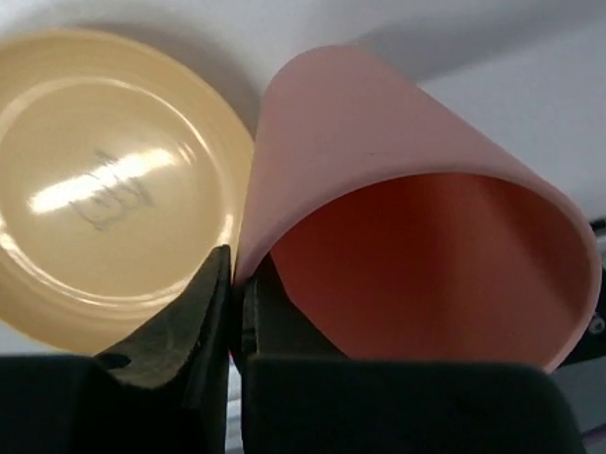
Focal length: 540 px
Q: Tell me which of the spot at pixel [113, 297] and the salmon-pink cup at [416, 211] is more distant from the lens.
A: Looks like the spot at pixel [113, 297].
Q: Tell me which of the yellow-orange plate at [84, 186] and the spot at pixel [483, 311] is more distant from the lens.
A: Looks like the yellow-orange plate at [84, 186].
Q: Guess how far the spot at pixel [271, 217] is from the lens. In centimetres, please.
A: Looks like 11.6 cm.
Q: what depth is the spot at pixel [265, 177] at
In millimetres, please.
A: Estimated at 145 mm.
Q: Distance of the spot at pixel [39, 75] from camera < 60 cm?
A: yes
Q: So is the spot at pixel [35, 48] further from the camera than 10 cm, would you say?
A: yes
